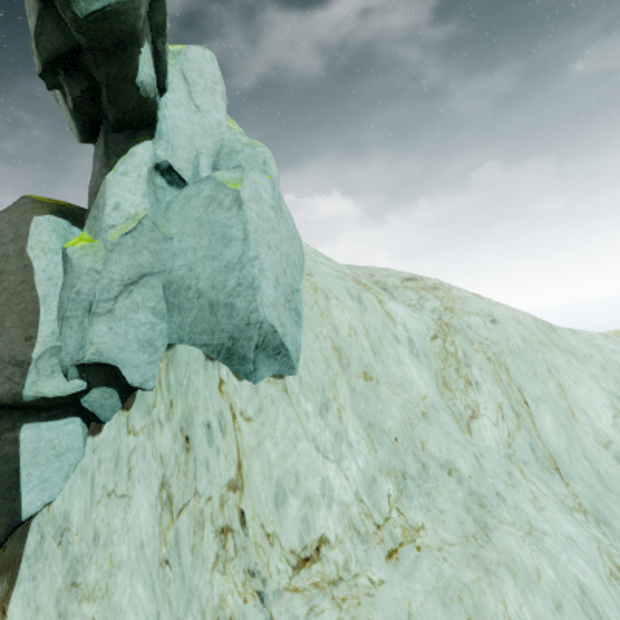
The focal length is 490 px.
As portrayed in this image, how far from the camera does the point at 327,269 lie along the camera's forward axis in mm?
17379

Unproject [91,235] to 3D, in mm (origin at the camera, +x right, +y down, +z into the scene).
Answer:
(-6625, -2252, 14108)

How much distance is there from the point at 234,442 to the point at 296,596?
3.83 m

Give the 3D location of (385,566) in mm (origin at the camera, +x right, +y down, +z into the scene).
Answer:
(1704, 6119, 12812)

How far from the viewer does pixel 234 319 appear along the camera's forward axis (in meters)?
14.0

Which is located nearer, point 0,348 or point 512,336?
point 0,348

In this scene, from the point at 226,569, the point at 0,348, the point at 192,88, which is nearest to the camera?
the point at 226,569

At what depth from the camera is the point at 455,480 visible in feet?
46.1

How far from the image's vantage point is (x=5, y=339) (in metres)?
13.4

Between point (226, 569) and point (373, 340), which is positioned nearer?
point (226, 569)

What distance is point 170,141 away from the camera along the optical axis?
578 inches

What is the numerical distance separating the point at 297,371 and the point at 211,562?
214 inches

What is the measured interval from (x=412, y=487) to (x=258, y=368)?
16.9 feet

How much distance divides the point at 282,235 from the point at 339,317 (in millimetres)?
3156

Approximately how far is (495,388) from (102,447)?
12.0 metres

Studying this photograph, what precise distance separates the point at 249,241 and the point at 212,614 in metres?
9.29

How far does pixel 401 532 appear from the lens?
1336cm

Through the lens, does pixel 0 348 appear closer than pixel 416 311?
Yes

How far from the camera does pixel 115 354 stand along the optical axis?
13766 millimetres

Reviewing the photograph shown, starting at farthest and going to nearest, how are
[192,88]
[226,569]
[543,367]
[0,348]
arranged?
[543,367] → [192,88] → [0,348] → [226,569]

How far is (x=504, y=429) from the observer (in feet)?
51.0

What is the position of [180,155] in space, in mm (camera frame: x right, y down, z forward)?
(-4157, -4909, 14903)

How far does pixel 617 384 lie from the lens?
1820cm
